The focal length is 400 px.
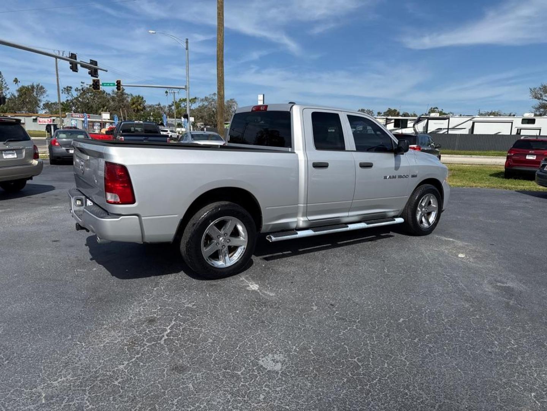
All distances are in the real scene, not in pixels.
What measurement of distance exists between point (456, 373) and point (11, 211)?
26.0 feet

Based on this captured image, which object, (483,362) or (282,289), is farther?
(282,289)

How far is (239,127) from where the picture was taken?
5832 mm

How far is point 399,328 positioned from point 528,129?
4451cm

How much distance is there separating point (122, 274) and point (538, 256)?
545 centimetres

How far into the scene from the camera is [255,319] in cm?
350

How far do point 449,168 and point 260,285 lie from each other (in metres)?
16.8

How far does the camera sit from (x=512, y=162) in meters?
14.0

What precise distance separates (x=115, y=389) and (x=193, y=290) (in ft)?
5.08

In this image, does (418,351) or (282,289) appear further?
(282,289)

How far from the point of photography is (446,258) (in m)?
5.30

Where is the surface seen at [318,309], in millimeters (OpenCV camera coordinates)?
(419, 976, 3723)

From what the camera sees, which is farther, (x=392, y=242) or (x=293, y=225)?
(x=392, y=242)

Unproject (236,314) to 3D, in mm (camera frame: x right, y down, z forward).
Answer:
(-332, 983, 3592)

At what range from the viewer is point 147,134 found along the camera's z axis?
1412 centimetres

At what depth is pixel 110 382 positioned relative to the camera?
104 inches

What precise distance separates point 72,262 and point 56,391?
2.58 meters

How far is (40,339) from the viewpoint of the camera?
3.10 meters

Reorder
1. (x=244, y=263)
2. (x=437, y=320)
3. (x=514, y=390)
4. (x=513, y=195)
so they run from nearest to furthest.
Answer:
(x=514, y=390), (x=437, y=320), (x=244, y=263), (x=513, y=195)

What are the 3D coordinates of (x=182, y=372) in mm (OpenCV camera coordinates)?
(-629, 1160, 2752)

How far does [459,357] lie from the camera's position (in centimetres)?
300

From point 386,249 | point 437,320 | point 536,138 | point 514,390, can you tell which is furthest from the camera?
point 536,138

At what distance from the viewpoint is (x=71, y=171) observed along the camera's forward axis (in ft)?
48.0
